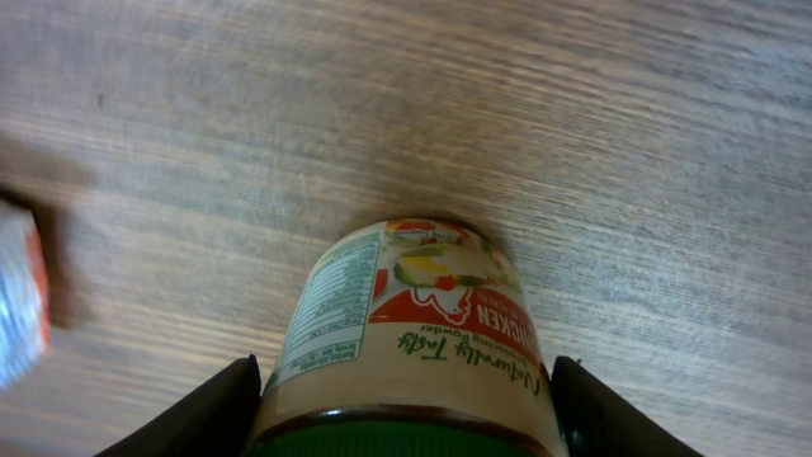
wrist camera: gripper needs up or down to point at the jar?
up
